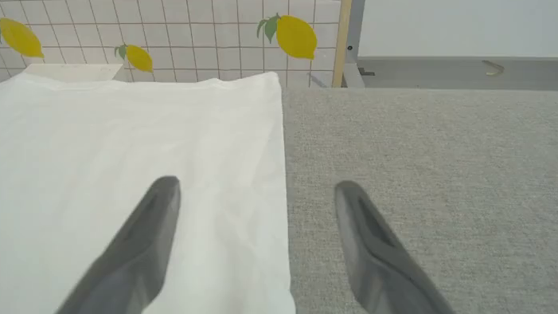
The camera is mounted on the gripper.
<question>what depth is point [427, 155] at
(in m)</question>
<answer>Maybe 0.242 m.</answer>
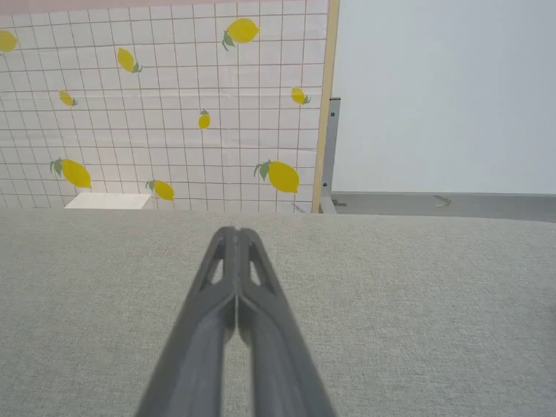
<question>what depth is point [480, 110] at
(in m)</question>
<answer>Maybe 1.057 m.</answer>
